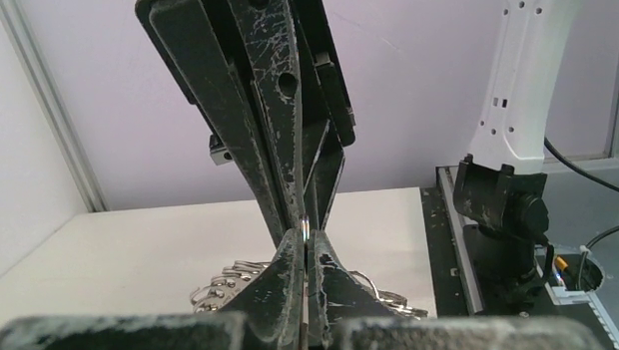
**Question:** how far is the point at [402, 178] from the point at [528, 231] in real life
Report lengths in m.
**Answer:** 0.397

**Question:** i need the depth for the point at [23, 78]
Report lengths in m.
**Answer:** 0.800

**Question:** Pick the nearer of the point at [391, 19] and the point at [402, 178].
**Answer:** point at [391, 19]

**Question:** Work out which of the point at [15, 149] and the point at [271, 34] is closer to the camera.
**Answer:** point at [271, 34]

